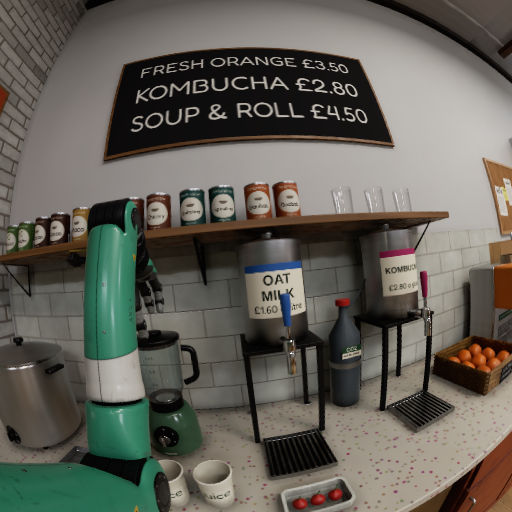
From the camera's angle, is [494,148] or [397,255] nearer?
[397,255]

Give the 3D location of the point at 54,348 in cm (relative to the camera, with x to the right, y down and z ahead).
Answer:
(-69.5, 31.9, 58.2)

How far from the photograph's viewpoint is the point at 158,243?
0.72 metres

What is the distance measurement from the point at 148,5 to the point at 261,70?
123.7 centimetres

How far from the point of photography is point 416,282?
2.178 ft

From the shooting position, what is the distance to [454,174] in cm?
100.2

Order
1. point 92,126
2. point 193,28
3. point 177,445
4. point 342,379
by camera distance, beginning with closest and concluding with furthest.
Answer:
1. point 177,445
2. point 342,379
3. point 92,126
4. point 193,28

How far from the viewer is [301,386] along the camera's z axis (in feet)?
2.72

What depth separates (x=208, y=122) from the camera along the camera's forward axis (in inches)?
34.18

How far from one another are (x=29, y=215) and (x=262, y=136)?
1.15 metres

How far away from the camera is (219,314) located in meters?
0.82

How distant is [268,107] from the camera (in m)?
0.90

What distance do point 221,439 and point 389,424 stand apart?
1.706ft

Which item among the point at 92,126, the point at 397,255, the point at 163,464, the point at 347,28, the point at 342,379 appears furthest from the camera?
the point at 347,28

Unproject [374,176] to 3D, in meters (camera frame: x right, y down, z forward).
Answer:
(0.523, -0.351, 0.935)

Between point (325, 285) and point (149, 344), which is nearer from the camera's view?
point (149, 344)

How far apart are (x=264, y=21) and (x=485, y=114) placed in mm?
1965

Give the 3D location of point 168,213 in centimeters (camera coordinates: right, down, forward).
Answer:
(-27.6, -13.4, 71.8)

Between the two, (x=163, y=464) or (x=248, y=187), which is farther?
(x=248, y=187)

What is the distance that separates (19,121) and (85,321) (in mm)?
1456

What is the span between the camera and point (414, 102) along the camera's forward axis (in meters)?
1.02

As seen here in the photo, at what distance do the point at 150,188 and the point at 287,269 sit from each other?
613 millimetres

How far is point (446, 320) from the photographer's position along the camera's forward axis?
0.91m
